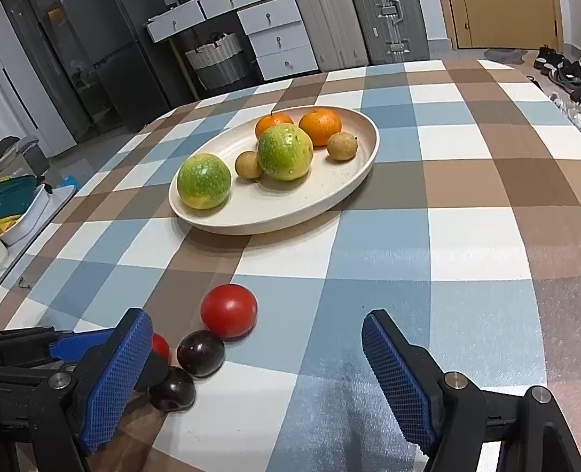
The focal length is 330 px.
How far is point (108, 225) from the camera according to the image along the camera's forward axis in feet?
1.115

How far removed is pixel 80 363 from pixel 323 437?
11.1 cm

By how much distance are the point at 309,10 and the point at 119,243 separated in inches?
67.65

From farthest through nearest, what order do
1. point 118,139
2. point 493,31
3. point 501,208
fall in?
point 118,139 > point 493,31 > point 501,208

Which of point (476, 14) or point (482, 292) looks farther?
point (476, 14)

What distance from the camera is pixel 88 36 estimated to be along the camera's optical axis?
1.711 meters

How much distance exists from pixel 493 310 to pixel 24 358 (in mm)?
274

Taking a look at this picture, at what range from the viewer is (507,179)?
0.217 m

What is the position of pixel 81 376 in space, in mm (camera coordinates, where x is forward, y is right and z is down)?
(71, -57, 40)

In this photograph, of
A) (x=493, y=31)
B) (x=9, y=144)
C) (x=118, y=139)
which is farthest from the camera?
(x=118, y=139)

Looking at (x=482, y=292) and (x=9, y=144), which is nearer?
(x=482, y=292)

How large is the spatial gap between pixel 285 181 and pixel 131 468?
0.252 meters

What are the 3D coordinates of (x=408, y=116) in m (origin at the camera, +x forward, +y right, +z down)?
(0.332, 0.134, -0.131)

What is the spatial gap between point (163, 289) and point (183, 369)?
0.286 feet

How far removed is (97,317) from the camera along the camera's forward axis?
230 mm

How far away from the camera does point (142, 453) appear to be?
14.0 cm

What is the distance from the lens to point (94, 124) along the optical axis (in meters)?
2.472

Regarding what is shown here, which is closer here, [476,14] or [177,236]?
[177,236]

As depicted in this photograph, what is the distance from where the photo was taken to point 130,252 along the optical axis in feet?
0.935

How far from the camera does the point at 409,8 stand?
1310 mm

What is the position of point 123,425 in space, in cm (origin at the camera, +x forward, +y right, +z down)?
(15.5, -9.8, 11.6)

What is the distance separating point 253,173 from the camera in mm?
290

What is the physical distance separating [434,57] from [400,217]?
2.056 metres
